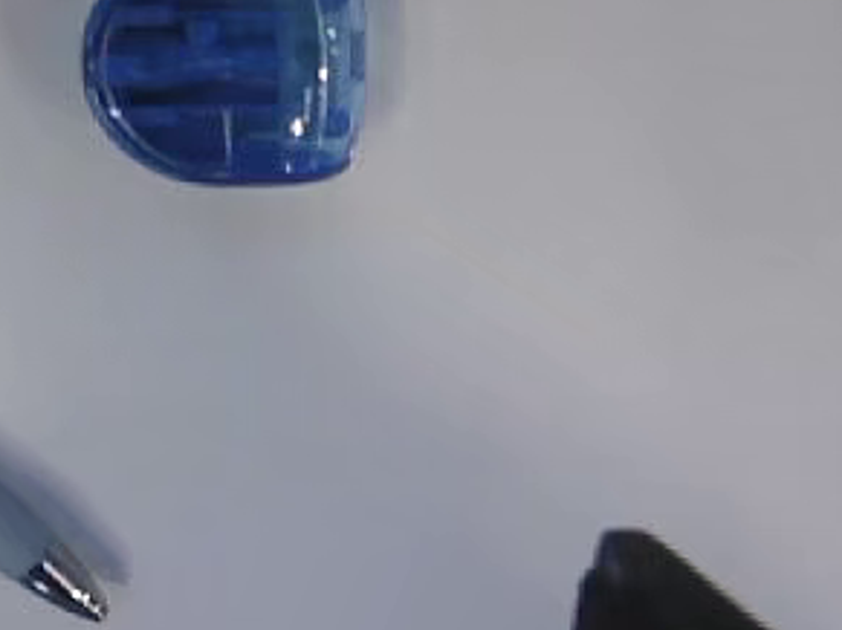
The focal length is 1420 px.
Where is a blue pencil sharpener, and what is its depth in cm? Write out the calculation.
Pixel: (230, 39)
Endpoints: (85, 53), (363, 53)
Size in pixels = 363 - 85 = 278 px
Actual size ≈ 3.9 cm
Distance = focal length × actual size / size in pixels = 1420 × 3.9 / 278 = 19.9 cm
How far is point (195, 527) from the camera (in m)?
0.245
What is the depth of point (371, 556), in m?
0.243
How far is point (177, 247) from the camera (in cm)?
22.8
